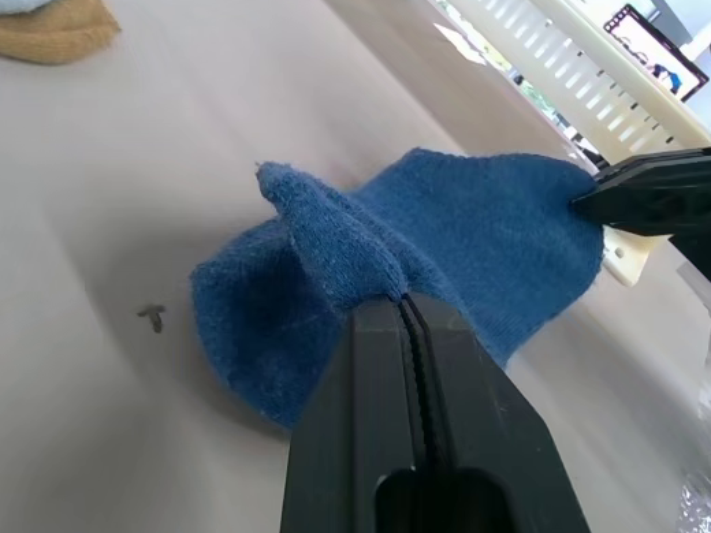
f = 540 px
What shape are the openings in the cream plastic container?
They are narrow, elongated slots.
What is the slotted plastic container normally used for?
It is normally used for holding or storing things.
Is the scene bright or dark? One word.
Bright
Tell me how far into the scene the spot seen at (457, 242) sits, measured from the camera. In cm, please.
19.3 cm
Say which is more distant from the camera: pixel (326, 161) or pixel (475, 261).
pixel (326, 161)
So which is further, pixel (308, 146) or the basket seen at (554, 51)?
the basket seen at (554, 51)
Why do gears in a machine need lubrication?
Lubrication reduces friction and wear between their teeth.
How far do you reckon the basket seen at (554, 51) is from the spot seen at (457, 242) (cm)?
20.6 cm
